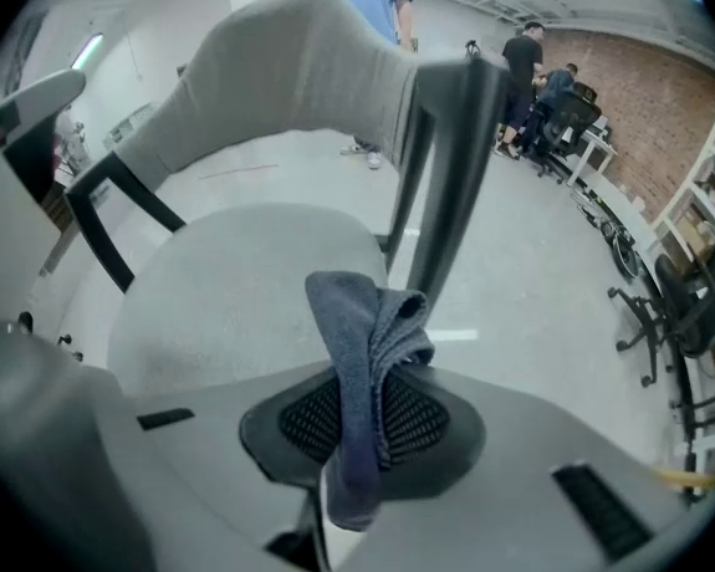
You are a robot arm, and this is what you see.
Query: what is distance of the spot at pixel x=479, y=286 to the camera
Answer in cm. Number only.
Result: 68.8
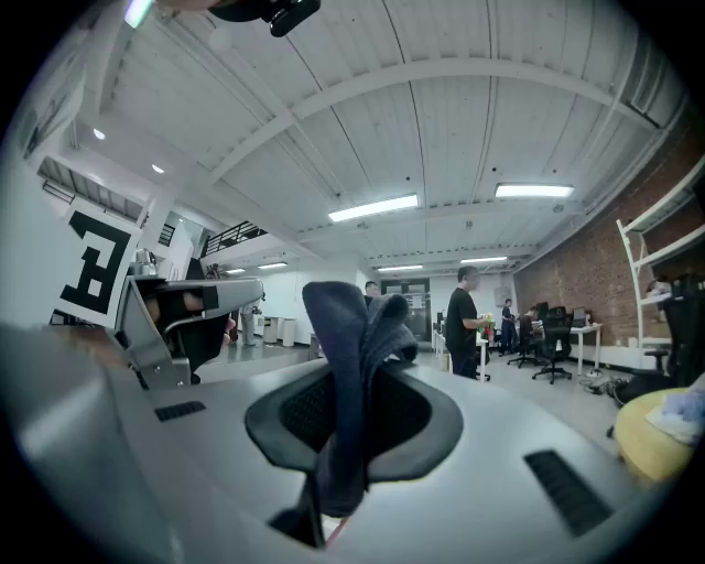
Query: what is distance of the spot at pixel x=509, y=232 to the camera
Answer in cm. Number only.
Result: 286.9
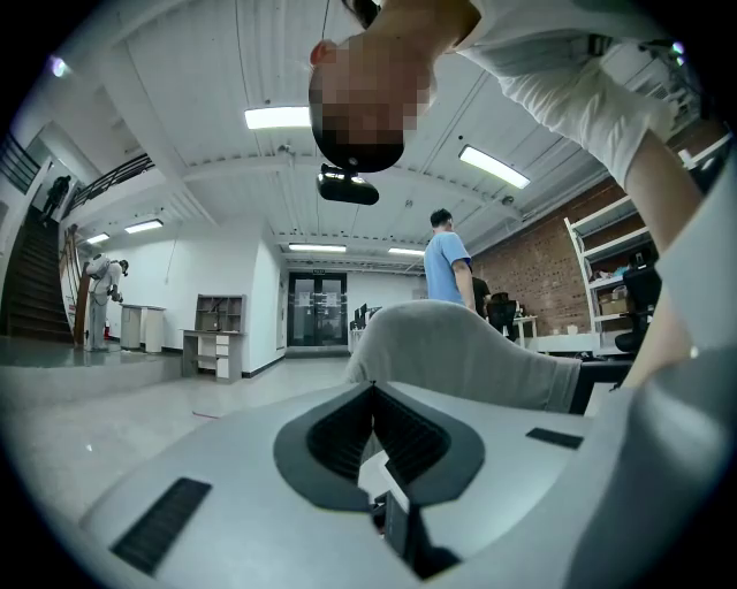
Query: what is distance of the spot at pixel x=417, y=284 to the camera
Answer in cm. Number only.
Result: 516.9
